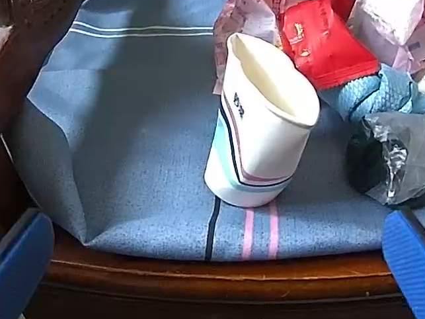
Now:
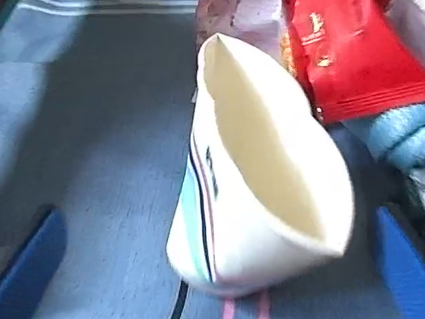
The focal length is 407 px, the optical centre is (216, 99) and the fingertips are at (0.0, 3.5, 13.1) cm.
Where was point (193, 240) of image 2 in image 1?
[224, 163]
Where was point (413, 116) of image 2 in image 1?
[366, 84]
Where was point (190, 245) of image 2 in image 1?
[222, 167]
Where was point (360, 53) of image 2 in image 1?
[327, 45]
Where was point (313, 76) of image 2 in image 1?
[298, 63]
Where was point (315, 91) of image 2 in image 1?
[300, 70]
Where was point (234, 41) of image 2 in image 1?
[248, 37]
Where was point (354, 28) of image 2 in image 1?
[323, 30]
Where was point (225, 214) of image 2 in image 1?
[248, 125]
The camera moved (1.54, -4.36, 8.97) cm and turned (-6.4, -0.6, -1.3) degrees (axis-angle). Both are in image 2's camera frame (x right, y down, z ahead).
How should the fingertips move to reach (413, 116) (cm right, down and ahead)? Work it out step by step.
Match in image 1: (366, 84)
Lens distortion: large, but it has little effect on this depth
Without the rotation = (366, 84) rotated by (6.4, 0.6, 1.3) degrees = (373, 41)
Shift in y = 41 - 116 = -75 px
Pixels from centre = 41 - 99 = -58 px
Depth = (focal length * move down - pixels from centre * move ahead) / shift = (407 * (-4.36) - (-58) * 8.97) / (-75) = (-1774.52 - (-520.26)) / (-75) = -1254.26 / (-75) = 16.7 cm
Right of the camera: about 8.8 cm
Down from the camera: about 0.7 cm
Offset = (right, down, depth) - fingertips = (8.8, 0.7, 16.7) - (0.0, 3.5, 13.1) = (8.8, -2.8, 3.6) cm
Between the fingers? no
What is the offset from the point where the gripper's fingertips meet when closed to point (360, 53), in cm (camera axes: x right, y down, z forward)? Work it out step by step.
Match in image 1: (327, 45)
Lens distortion: small
Without the rotation = (327, 45) rotated by (6.4, 0.6, 1.3) degrees = (336, 0)
Shift in y = 0 - 53 = -53 px
Pixels from centre = 0 - 99 = -99 px
Depth = (focal length * move down - pixels from centre * move ahead) / shift = (407 * (-4.36) - (-99) * 8.97) / (-53) = (-1774.52 - (-888.03)) / (-53) = -886.49 / (-53) = 16.7 cm
Right of the camera: about 6.2 cm
Down from the camera: about -2.0 cm
Offset = (right, down, depth) - fingertips = (6.2, -2.0, 16.7) - (0.0, 3.5, 13.1) = (6.2, -5.5, 3.6) cm
Between the fingers? no
